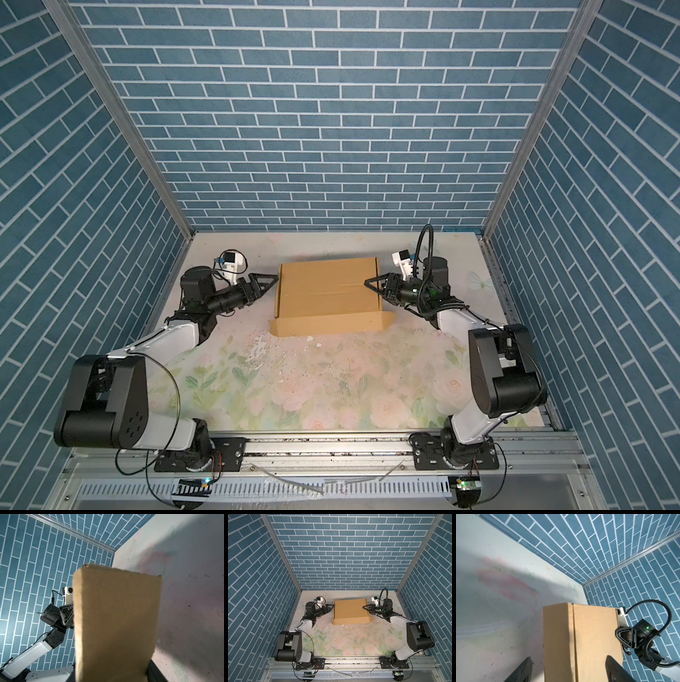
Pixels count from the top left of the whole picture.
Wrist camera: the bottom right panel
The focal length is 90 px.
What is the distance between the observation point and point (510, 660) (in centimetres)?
19.9

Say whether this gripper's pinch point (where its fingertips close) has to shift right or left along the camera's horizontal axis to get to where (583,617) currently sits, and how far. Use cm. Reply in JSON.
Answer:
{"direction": "right", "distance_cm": 2.3}

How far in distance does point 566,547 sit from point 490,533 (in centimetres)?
30.9

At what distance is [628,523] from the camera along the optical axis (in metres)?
0.485

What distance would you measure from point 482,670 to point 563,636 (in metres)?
0.174

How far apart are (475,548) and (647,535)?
824 mm

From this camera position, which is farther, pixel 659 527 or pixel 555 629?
pixel 659 527

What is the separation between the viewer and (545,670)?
0.403 ft

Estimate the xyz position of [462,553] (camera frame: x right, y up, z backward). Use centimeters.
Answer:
(-23.0, 9.1, -21.3)

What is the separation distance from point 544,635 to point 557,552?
46.5 centimetres

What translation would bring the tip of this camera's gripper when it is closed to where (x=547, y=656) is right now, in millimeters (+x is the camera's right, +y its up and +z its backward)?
(-26, -17, -33)

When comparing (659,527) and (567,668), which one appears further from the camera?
(659,527)

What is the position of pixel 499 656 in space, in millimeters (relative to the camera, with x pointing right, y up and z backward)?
(-142, -114, -186)

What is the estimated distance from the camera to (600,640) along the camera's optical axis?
178 mm

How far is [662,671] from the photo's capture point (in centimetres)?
32.8

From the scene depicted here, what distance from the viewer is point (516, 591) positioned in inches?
11.22

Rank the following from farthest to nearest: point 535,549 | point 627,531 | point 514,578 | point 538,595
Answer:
1. point 627,531
2. point 535,549
3. point 538,595
4. point 514,578

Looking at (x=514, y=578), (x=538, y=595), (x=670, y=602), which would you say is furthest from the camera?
(x=670, y=602)

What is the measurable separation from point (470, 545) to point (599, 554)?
0.590 m

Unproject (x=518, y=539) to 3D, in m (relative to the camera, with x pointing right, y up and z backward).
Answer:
(-0.202, 0.219, -0.402)

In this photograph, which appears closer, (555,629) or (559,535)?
(555,629)

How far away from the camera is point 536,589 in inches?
14.06

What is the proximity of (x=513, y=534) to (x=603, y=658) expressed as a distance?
1.586 feet

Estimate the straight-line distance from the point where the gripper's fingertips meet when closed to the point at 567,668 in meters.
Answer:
0.022

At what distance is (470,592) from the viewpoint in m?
0.194

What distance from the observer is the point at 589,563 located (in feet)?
2.218

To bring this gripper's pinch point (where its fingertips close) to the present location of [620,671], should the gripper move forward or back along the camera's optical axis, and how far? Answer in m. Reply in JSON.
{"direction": "back", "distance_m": 0.023}
